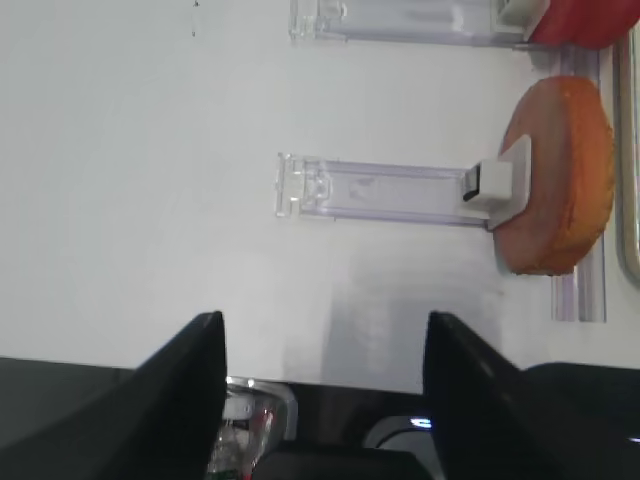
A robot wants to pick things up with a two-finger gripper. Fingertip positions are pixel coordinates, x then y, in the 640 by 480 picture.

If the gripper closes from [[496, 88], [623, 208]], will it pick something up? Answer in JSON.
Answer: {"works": true}

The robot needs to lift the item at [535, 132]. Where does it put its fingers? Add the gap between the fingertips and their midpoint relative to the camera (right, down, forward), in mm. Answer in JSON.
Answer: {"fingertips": [[496, 157], [621, 200]], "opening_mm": 57, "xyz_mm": [107, -18, 222]}

